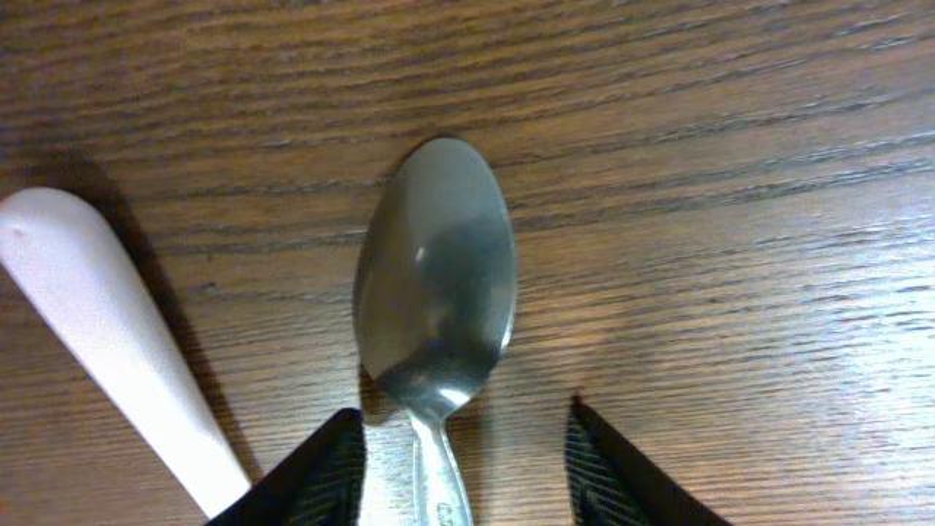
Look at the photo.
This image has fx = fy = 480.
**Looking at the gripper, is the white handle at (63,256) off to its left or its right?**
left

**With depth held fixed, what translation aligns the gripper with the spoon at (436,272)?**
left by 0.2 inches and up by 1.4 inches

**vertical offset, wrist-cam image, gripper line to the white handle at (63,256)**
up by 1.4 inches

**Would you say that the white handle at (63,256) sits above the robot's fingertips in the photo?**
yes

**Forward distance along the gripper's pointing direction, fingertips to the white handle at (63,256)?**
0.3 inches

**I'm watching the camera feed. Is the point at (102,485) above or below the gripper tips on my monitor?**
below

